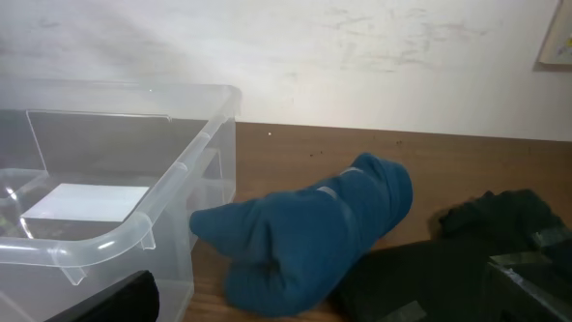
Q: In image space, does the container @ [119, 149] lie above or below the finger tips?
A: above
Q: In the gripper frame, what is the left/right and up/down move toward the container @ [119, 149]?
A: left by 25.9 centimetres, then down by 7.7 centimetres
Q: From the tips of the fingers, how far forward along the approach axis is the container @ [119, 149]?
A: 32.8 centimetres
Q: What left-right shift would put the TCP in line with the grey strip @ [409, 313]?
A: right by 7.0 centimetres
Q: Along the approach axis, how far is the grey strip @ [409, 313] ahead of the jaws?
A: 8.4 centimetres
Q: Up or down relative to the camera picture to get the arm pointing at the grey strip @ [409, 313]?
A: down
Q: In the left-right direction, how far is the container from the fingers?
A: left by 25.9 centimetres
